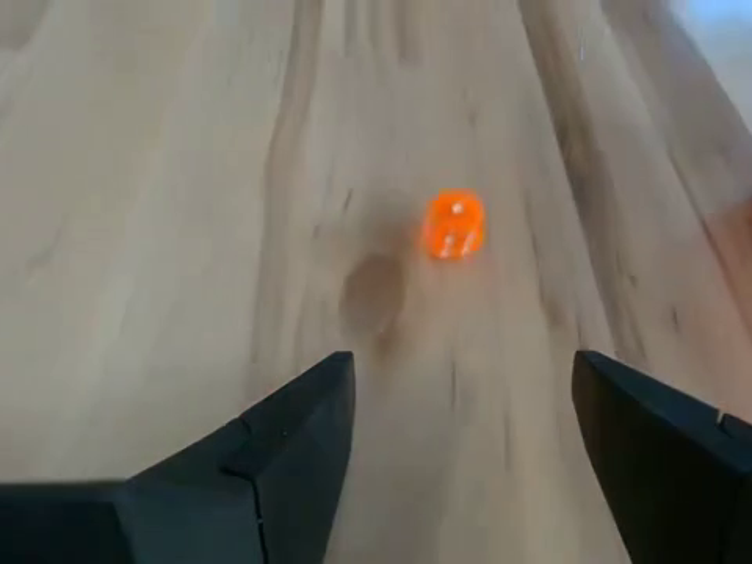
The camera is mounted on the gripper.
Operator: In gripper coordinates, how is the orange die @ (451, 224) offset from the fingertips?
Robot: 0.3 cm to the left, then 2.2 cm up, then 3.6 cm forward
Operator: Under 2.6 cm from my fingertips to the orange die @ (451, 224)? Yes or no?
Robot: No
